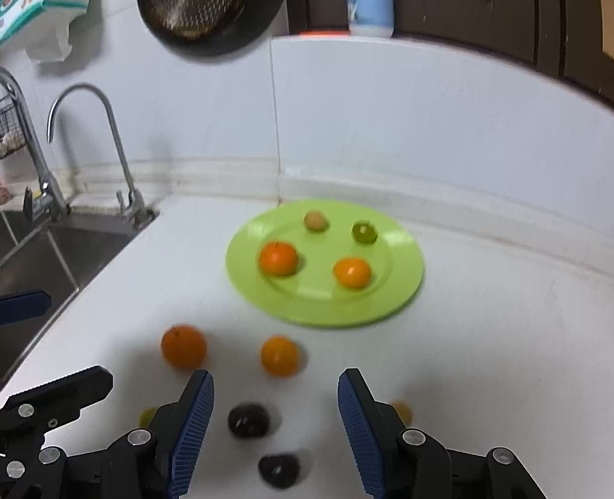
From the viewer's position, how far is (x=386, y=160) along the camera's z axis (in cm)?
41.6

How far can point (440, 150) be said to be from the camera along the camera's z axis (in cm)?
38.3

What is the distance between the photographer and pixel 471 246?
1.301ft

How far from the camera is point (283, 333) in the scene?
283mm

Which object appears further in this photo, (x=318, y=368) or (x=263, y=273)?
(x=263, y=273)

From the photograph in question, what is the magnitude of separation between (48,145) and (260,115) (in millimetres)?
569

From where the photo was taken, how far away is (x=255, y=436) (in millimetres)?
191

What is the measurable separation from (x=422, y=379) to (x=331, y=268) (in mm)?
157

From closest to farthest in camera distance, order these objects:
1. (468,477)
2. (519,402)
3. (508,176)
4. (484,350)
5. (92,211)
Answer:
(468,477) < (519,402) < (484,350) < (508,176) < (92,211)

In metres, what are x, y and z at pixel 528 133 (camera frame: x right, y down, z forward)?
(0.291, -0.161, 0.323)

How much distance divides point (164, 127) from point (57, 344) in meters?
0.376

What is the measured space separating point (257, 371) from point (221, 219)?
26.1 centimetres

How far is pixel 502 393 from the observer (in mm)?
223

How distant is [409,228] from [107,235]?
1.557 ft

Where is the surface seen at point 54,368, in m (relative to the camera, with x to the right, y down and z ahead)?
(-0.258, 0.115, 0.234)

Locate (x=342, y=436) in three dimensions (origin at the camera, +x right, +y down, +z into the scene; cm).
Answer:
(2.9, 13.5, 20.3)

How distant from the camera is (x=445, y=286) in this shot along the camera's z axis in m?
0.333

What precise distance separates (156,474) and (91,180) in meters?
0.702

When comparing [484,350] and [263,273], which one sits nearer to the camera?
[484,350]

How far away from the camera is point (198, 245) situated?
39.8 cm

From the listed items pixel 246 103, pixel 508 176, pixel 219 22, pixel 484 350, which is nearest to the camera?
pixel 484 350

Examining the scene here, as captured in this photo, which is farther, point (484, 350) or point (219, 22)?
point (219, 22)

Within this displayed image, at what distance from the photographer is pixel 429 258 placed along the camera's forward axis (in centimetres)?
37.4
